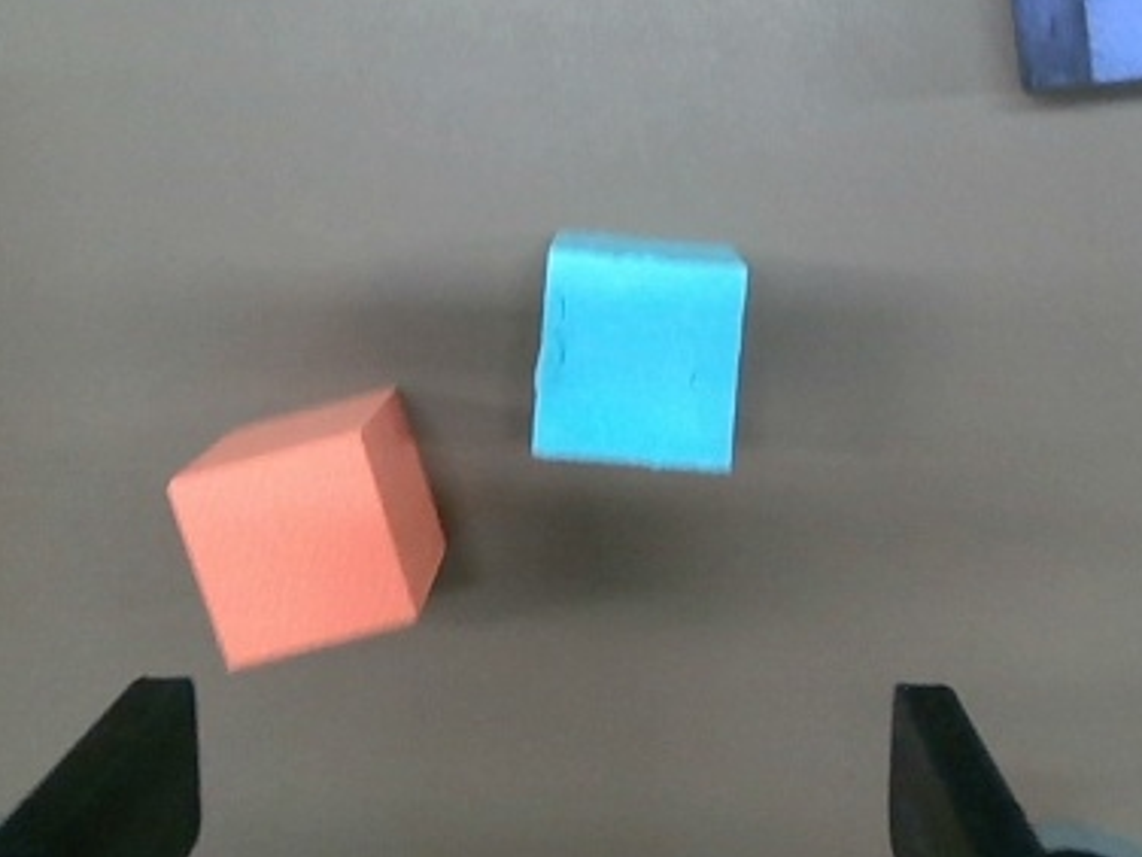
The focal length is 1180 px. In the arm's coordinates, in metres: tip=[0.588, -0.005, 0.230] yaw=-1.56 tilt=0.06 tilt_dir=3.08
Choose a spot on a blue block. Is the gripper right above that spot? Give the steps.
Blue block: pixel (636, 375)
Where the gripper would land: (590, 387)
Error right in the image ≈ 0.013 m
Error up in the image ≈ 0.003 m
Image right, in the arm's axes = (cos(yaw), sin(yaw)) = (cos(-1.56), sin(-1.56)) = (0.011, -1.000)
Image up, in the arm's axes = (-sin(yaw), cos(yaw)) = (1.000, 0.011)
Move = error right × image right + error up × image up = 0.013 × (0.011, -1.000) + 0.003 × (1.000, 0.011) = (0.003, -0.013) m
New position = tip + move = (0.588, -0.005) + (0.003, -0.013) = (0.591, -0.018) m
Distance to move = √(0.003² + (-0.013)²) = 0.013 m
Lined up (within 0.02 m)? 0.013 < 0.02, so yes
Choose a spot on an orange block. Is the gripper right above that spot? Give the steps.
Orange block: pixel (305, 518)
Where the gripper would land: (590, 387)
Error right in the image ≈ -0.084 m
Error up in the image ≈ -0.037 m
Image right, in the arm's axes = (cos(yaw), sin(yaw)) = (cos(-1.56), sin(-1.56)) = (0.011, -1.000)
Image up, in the arm's axes = (-sin(yaw), cos(yaw)) = (1.000, 0.011)
Move = error right × image right + error up × image up = -0.084 × (0.011, -1.000) + (-0.037) × (1.000, 0.011) = (-0.038, 0.084) m
New position = tip + move = (0.588, -0.005) + (-0.038, 0.084) = (0.550, 0.079) m
Distance to move = √((-0.038)² + 0.084²) = 0.092 m
Lined up (within 0.02 m)? 0.092 ≥ 0.02, so no
